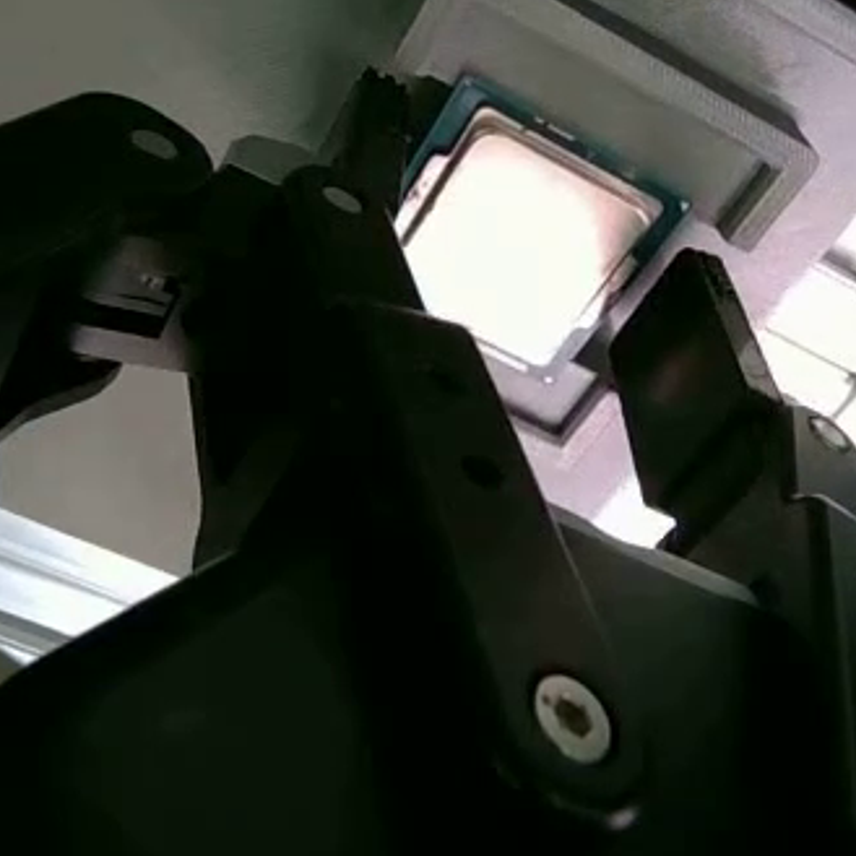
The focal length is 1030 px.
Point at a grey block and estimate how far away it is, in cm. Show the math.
Pixel: (711, 144)
Endpoints: (426, 1), (796, 190)
Apparent size = sqrt((796 - 426)^2 + (190 - 1)^2) = 415 px
Physical size: about 5.8 cm
Distance from the camera = focal length * physical size / apparent size = 1030 * 5.8 / 415 = 14.4 cm
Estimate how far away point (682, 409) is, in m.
0.133
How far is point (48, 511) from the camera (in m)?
0.194
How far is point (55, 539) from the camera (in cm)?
20.6
